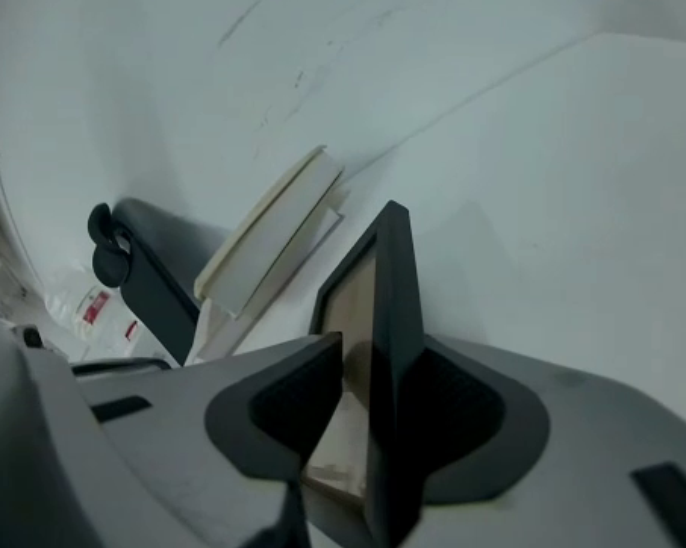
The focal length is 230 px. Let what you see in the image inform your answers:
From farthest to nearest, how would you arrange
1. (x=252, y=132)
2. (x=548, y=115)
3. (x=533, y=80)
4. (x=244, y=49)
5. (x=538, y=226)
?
(x=252, y=132), (x=244, y=49), (x=533, y=80), (x=548, y=115), (x=538, y=226)

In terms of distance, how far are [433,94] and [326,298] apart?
31.3cm

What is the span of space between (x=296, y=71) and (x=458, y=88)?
23.8 cm

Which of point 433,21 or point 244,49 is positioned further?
point 244,49

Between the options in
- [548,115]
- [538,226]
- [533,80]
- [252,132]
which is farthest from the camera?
[252,132]

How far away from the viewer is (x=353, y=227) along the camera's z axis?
0.261m

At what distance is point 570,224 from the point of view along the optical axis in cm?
9.1

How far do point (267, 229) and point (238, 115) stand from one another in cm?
24.4

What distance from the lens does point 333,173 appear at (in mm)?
271

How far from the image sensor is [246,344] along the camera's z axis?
11.19 inches

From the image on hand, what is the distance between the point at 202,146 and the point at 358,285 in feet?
1.391

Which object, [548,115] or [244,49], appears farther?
[244,49]

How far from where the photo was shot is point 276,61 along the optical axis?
0.778 feet

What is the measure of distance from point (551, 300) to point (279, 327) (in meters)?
0.239

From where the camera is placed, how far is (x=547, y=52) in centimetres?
14.7

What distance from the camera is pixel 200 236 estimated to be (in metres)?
0.545

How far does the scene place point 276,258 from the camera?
24.4 centimetres

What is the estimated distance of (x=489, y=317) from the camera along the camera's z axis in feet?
0.352

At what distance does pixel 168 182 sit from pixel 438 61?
1.867 feet

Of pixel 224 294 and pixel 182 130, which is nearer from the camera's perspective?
pixel 224 294

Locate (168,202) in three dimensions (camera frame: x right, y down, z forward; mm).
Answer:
(-420, -151, 468)

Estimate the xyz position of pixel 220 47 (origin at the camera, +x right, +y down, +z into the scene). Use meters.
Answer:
(-0.200, -0.320, 0.221)

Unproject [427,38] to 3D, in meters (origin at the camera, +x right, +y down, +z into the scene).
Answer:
(0.102, -0.302, 0.186)
